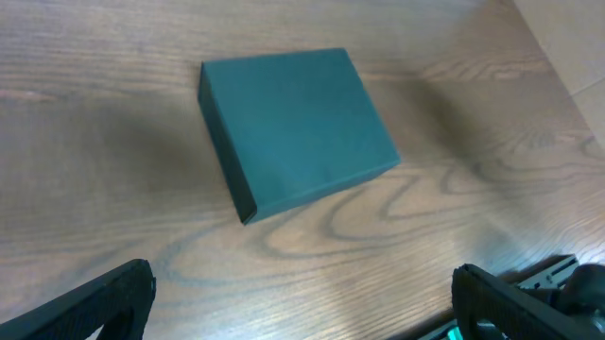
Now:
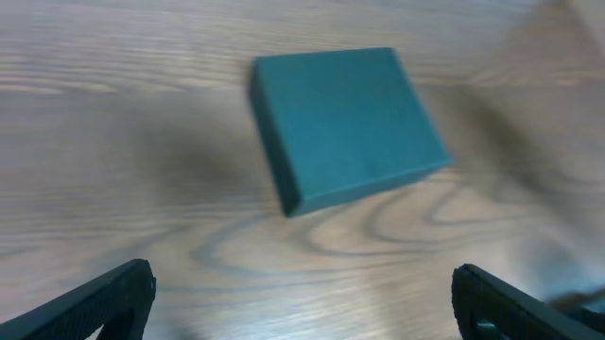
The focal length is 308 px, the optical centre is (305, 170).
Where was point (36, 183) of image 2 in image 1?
out of view
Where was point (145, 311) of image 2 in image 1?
on the gripper
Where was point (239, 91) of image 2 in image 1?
[189, 94]
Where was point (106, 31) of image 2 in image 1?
[32, 30]
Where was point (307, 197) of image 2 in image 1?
[262, 207]
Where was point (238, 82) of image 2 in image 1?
[188, 85]
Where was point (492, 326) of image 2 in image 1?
on the gripper
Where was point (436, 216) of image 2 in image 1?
[389, 211]
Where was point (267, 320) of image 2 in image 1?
[228, 328]
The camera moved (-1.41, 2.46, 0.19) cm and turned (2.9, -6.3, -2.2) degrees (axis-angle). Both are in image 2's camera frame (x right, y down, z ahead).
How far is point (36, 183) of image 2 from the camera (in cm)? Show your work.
Match in image 1: out of view, so can't triangulate
Depth ≈ 31.6 cm
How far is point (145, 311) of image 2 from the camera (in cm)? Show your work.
Match in image 1: it moves with the camera, so can't triangulate
Depth ≈ 9.2 cm
